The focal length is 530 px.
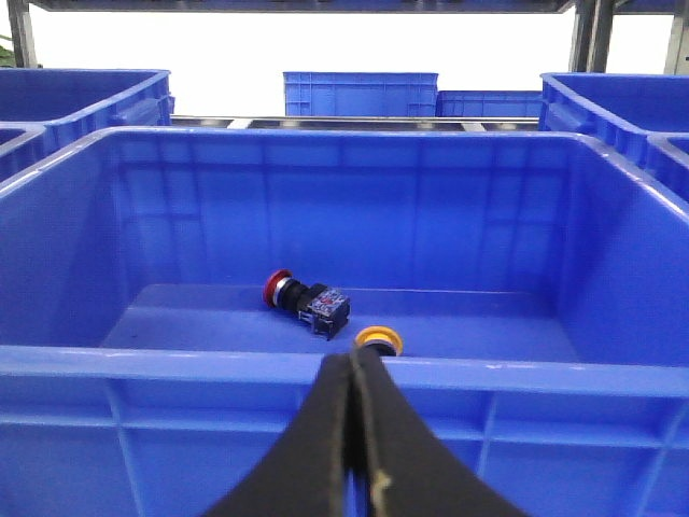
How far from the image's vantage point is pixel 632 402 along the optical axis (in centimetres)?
18.9

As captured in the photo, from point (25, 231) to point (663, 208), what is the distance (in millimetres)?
408

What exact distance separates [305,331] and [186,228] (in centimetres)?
15.3

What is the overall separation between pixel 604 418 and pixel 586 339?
0.827 feet

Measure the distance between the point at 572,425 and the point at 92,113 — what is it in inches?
20.72

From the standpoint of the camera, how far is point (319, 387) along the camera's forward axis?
9.5 centimetres

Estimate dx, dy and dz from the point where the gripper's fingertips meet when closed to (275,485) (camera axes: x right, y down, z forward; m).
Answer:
(-0.011, -0.001, -0.048)

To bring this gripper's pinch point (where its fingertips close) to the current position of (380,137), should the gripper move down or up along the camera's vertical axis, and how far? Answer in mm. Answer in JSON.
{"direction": "up", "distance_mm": 126}

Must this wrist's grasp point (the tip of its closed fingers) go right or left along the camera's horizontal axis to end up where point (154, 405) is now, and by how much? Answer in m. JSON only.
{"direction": "left", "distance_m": 0.074}

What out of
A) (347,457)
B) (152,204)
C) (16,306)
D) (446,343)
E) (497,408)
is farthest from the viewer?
(152,204)

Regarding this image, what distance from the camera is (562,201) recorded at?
0.472 meters

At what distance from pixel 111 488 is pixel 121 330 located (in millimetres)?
271

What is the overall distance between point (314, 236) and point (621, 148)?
11.66 inches

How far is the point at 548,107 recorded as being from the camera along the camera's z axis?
2.282 ft

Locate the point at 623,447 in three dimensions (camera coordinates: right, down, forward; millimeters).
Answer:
(105, 75, 199)

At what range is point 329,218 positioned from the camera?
497mm

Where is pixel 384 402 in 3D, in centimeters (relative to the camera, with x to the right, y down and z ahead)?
(0.7, 2.6, 8.9)

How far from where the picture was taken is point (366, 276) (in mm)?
523

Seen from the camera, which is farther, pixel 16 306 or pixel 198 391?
pixel 16 306

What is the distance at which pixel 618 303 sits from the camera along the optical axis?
378mm

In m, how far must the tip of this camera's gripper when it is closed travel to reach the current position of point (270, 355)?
0.082

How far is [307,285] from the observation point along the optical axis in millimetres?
531

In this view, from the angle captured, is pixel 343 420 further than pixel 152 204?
No

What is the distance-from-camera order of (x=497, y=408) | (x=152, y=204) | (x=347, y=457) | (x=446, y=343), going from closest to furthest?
(x=347, y=457), (x=497, y=408), (x=446, y=343), (x=152, y=204)

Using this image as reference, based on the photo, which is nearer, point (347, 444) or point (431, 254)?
point (347, 444)

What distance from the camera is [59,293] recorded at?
0.395 m

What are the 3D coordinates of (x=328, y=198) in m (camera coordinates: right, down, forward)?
(-0.012, -0.044, 0.489)
